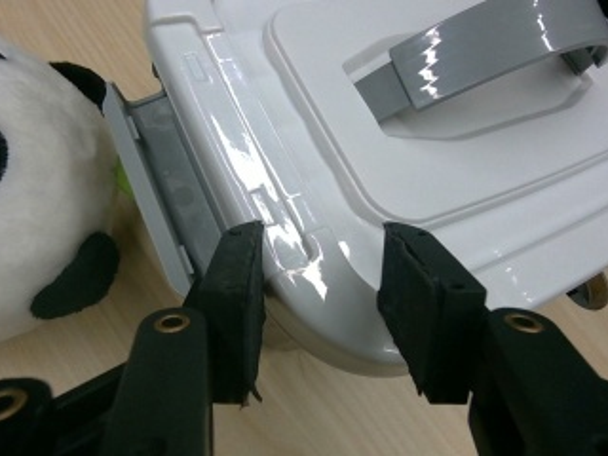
<question>Where in the image do you see a grey latch, and how far from the camera (in millimetres)?</question>
<answer>x=162, y=179, 140 millimetres</answer>
